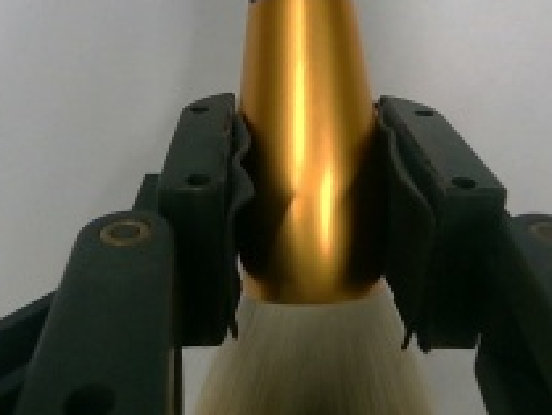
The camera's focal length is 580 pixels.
Say the depth of the brush at (305, 157). Answer in centimetres. Not visible? Then just say NOT_FOUND.

about 8.2 cm

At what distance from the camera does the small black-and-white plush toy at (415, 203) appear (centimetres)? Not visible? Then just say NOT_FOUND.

NOT_FOUND

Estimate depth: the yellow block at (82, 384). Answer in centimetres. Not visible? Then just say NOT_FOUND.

NOT_FOUND

